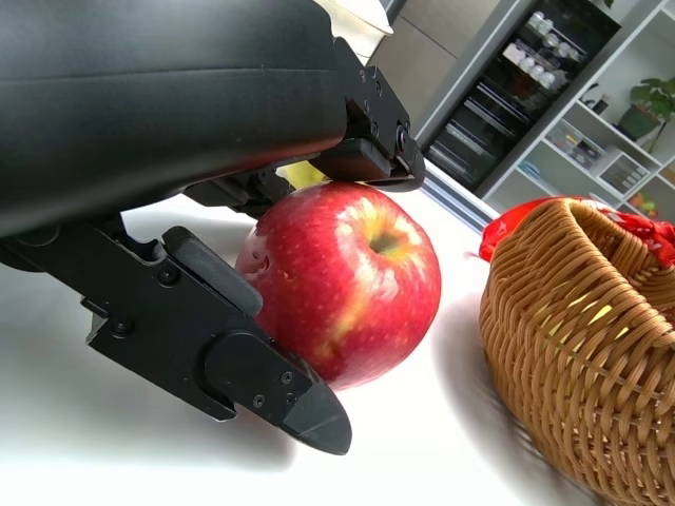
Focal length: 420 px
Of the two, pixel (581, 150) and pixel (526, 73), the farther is pixel (581, 150).
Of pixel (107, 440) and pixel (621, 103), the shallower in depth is pixel (107, 440).
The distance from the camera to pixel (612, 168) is 2.98 metres.
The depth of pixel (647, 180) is 2.95 metres.
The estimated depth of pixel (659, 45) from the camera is 2.71 metres.
